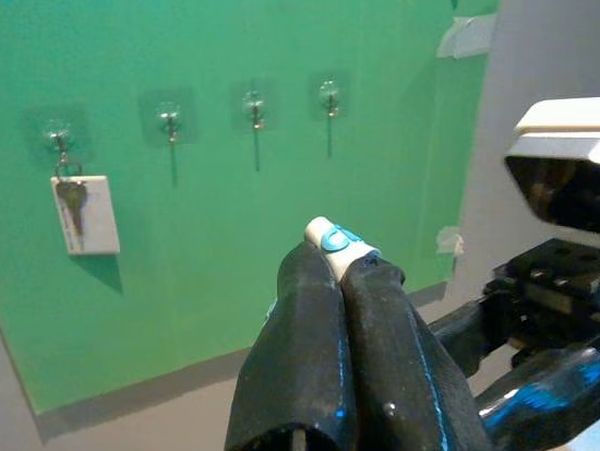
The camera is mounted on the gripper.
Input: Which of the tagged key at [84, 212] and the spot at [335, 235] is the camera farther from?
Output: tagged key at [84, 212]
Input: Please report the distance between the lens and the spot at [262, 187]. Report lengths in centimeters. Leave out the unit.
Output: 51.1
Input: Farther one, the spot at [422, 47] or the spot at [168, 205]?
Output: spot at [422, 47]
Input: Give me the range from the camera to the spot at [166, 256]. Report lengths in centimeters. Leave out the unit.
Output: 48.5
